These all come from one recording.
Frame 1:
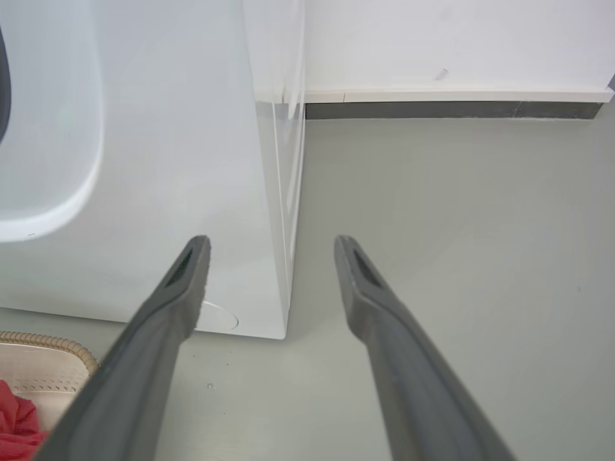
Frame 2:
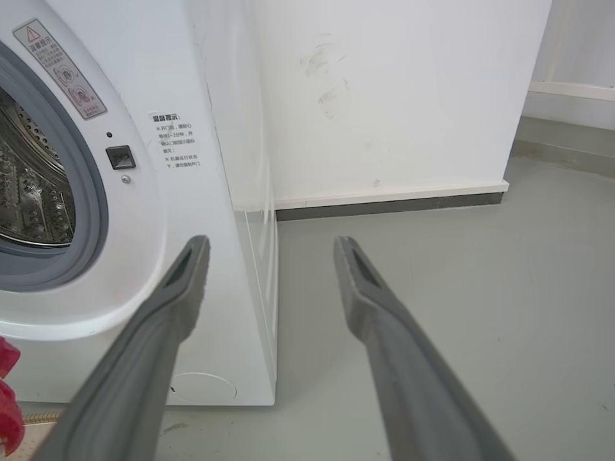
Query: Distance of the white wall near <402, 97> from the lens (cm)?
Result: The white wall near <402, 97> sits about 83.4 cm away.
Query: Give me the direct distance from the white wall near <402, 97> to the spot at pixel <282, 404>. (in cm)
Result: Around 76.3 cm.
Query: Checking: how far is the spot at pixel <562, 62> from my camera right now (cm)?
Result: Estimated at 116.4 cm.
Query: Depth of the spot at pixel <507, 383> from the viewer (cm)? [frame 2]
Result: 59.1 cm, roughly.
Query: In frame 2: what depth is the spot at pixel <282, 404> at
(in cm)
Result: Estimated at 56.5 cm.
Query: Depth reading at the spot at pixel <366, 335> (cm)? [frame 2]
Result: 8.7 cm.
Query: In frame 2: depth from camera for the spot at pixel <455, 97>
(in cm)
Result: Around 84.3 cm.
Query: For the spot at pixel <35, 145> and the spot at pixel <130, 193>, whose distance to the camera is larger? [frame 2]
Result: The spot at pixel <35, 145> is deeper.
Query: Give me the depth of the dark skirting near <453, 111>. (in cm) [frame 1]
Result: The camera is 79.9 cm from the dark skirting near <453, 111>.
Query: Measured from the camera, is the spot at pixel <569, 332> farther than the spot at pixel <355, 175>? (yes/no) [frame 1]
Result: no
